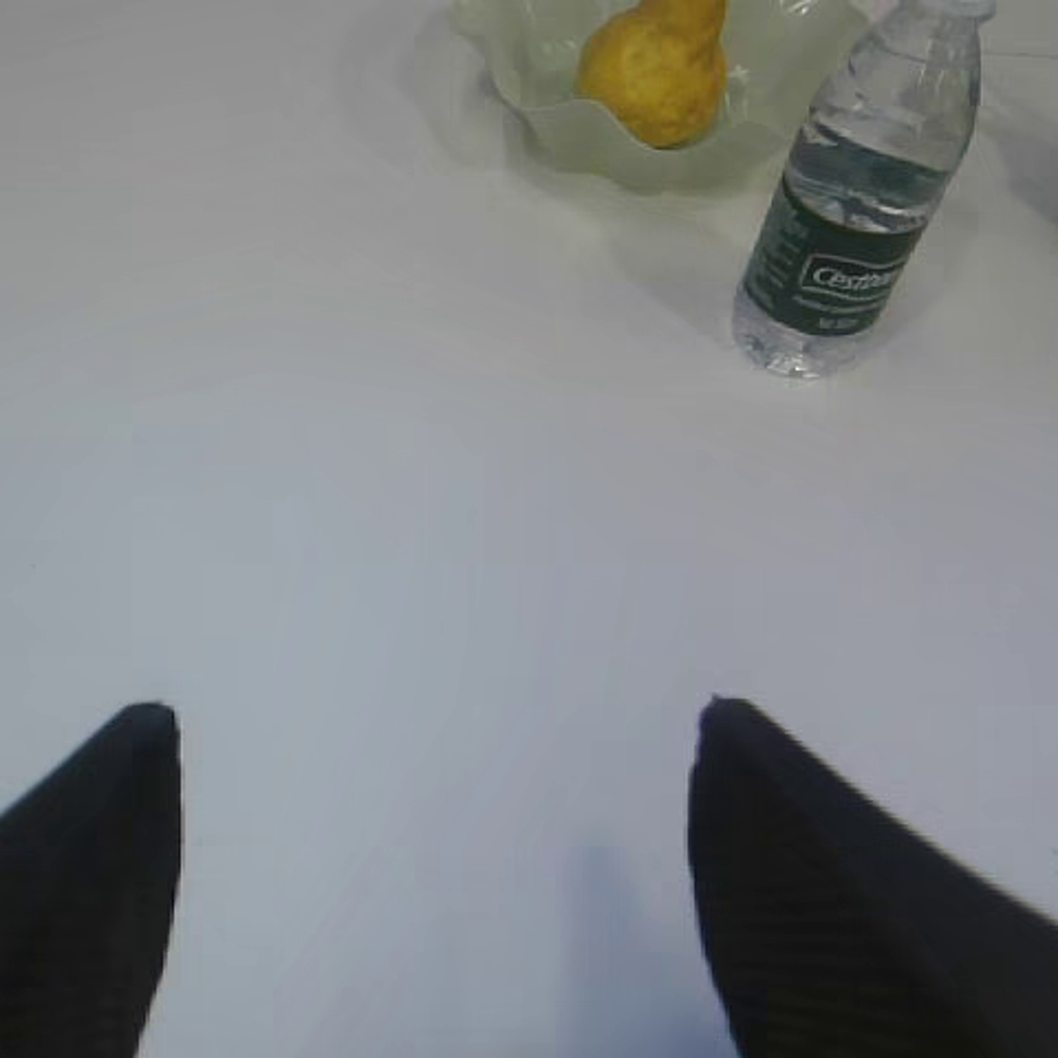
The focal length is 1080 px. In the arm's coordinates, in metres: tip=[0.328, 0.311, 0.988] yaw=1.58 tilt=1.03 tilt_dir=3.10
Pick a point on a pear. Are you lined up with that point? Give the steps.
Pear: pixel (662, 67)
Spot straight below the gripper: below the image
Offset right in the image ≈ 0.117 m
Offset up in the image ≈ 0.394 m
Image right, in the arm's axes = (cos(yaw), sin(yaw)) = (cos(1.58), sin(1.58)) = (-0.009, 1.000)
Image up, in the arm's axes = (-sin(yaw), cos(yaw)) = (-1.000, -0.009)
Move = offset right · image right + offset up · image up = 0.117 · (-0.009, 1.000) + 0.394 · (-1.000, -0.009) = (-0.395, 0.113) m
Goal = tip + move = (0.328, 0.311) + (-0.395, 0.113) = (-0.067, 0.424) m
Length of the move = √((-0.395)² + 0.113²) = 0.411 m
Lined up (within 0.02 m)? 0.411 ≥ 0.02, so no
